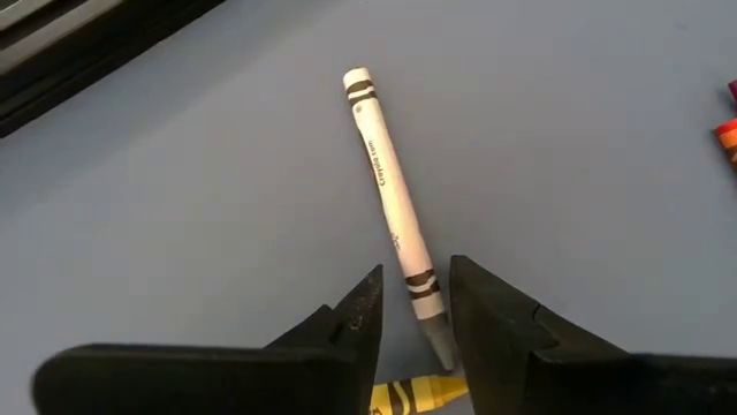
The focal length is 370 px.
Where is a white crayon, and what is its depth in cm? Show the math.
Location: (392, 197)
Edge pixels: (355, 68), (448, 369)
Size in the image = √((448 - 355)² + (369 - 68)²) = 315 px
True size ≈ 9.5 cm
Distance = focal length × true size / size in the image = 370 × 9.5 / 315 = 11.2 cm
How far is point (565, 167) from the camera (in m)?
0.115
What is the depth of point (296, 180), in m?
0.118
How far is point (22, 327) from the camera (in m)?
0.112
